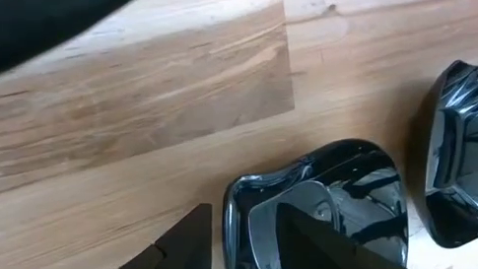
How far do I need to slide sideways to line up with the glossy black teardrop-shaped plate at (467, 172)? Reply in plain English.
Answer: I need to move sideways to line up with the glossy black teardrop-shaped plate at (467, 172), and the move is 11.1 cm right.
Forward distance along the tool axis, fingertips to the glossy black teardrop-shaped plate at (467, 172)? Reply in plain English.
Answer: In the gripper's forward direction, the gap from the tips to the glossy black teardrop-shaped plate at (467, 172) measures 4.6 cm.
